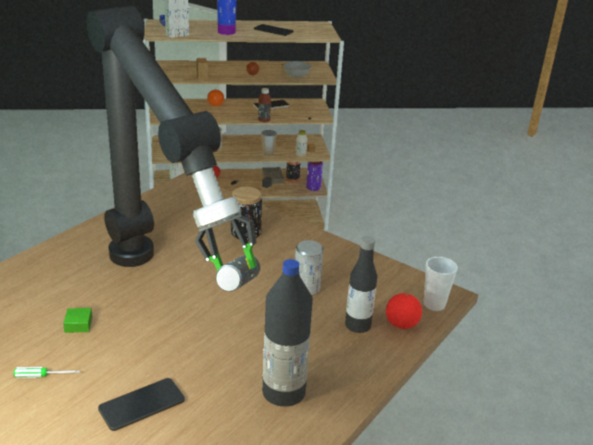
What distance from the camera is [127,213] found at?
1.767m

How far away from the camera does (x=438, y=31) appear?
15.253ft

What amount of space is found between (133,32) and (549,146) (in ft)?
11.470

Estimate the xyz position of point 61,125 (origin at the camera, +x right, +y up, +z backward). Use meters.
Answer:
(-1.407, 0.580, -4.368)

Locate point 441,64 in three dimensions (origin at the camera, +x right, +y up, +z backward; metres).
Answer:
(0.948, 1.033, -4.766)

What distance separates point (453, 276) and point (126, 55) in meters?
0.874

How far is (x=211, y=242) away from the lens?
56.97 inches

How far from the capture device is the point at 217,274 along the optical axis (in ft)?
4.572

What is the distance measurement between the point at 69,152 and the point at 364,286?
9.520 feet

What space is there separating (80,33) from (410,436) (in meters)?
3.151

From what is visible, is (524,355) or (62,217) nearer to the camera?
(524,355)

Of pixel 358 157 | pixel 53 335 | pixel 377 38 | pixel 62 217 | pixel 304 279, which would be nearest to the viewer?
pixel 53 335

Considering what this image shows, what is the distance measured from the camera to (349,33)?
457.6 cm

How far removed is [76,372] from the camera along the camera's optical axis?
1480 mm

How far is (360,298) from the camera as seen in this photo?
1601 millimetres

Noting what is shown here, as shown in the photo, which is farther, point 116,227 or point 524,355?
point 524,355

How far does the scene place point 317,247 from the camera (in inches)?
67.85
